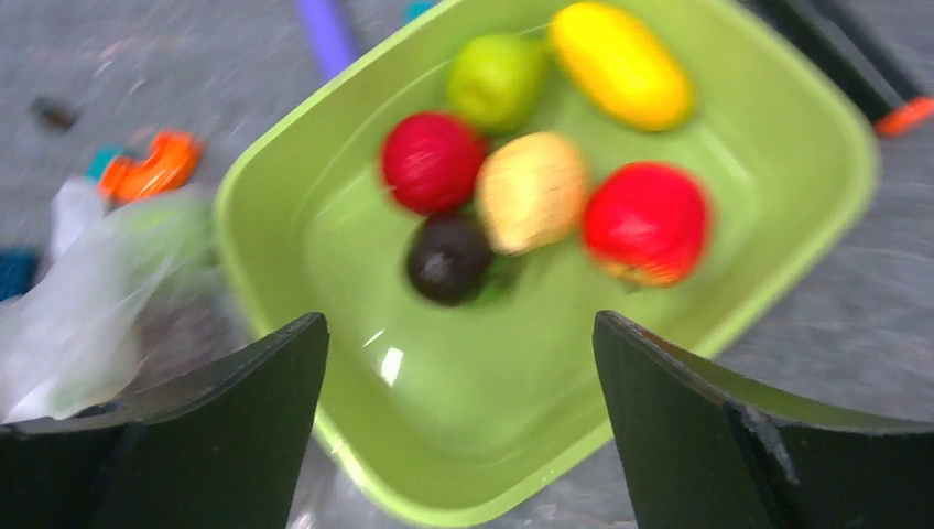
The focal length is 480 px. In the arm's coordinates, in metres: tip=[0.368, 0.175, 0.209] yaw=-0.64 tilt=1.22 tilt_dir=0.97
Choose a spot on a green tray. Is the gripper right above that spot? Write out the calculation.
Green tray: at (462, 412)
Spot straight below the gripper: (493, 380)
Offset right in the picture ≈ -0.022 m
Offset up in the picture ≈ -0.022 m
Picture right, in the arm's axes = (cos(yaw), sin(yaw)) = (cos(-0.64), sin(-0.64)) = (0.802, -0.597)
Picture up, in the arm's axes = (-sin(yaw), cos(yaw)) = (0.597, 0.802)
Move = offset right × picture right + offset up × picture up = -0.022 × (0.802, -0.597) + (-0.022) × (0.597, 0.802) = (-0.031, -0.005) m
Goal = tip + move = (0.368, 0.175) + (-0.031, -0.005) = (0.337, 0.170) m
Distance to move = √((-0.031)² + (-0.005)²) = 0.031 m
Lined up (within 0.02 m)? 0.031 ≥ 0.02, so no
